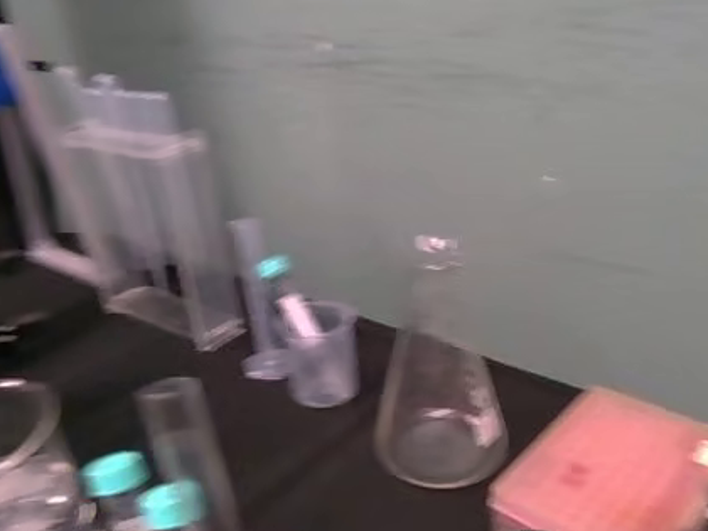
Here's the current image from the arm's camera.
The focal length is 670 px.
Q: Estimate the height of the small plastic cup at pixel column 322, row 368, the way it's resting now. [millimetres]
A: 70
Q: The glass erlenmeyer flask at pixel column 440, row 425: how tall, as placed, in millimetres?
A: 152
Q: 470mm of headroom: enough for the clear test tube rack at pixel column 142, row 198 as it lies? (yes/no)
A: yes
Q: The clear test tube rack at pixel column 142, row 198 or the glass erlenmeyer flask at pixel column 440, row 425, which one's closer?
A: glass erlenmeyer flask
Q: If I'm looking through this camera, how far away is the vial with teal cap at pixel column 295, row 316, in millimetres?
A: 489
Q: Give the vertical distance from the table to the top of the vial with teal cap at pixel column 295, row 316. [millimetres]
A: 113
